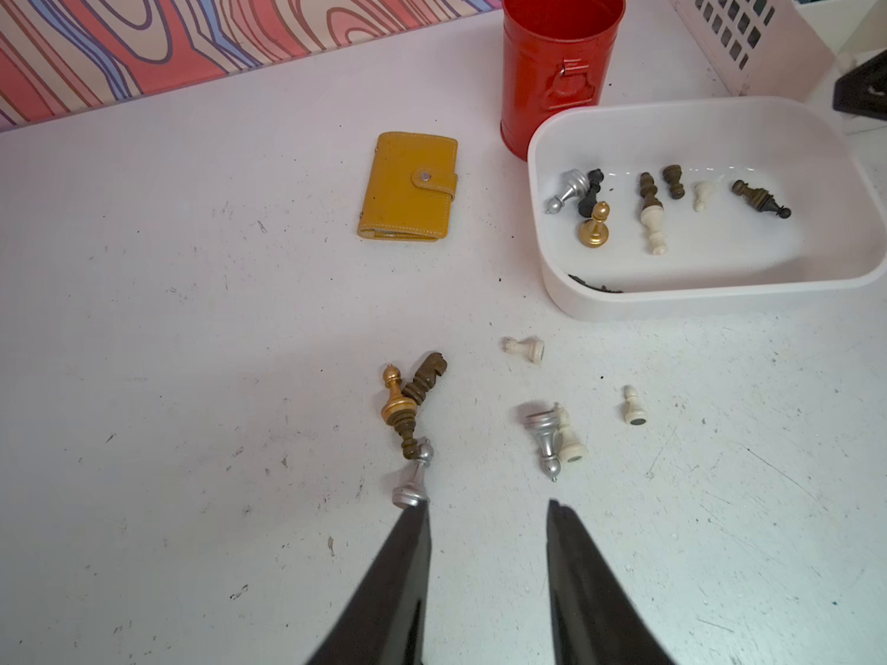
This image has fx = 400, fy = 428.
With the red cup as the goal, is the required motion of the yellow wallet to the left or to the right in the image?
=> right
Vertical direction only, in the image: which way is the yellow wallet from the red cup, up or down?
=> down
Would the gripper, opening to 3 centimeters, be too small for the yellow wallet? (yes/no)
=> Yes
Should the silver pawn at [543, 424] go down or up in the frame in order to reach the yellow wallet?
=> up
